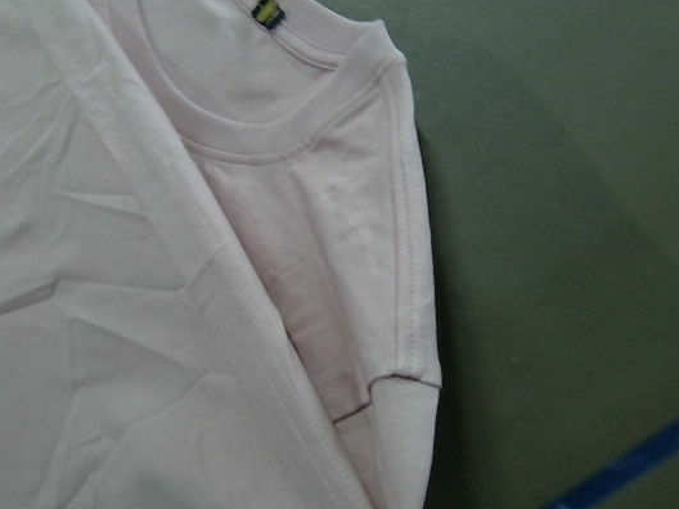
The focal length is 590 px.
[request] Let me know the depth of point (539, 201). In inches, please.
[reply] Approx. 10.5 in
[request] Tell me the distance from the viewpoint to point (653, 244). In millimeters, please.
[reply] Approx. 255 mm
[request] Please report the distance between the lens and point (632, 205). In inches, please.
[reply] Approx. 10.2 in
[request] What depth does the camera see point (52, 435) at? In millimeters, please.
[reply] Approx. 269 mm
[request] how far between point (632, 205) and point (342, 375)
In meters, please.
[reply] Approx. 0.149 m
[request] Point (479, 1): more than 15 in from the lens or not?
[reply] No
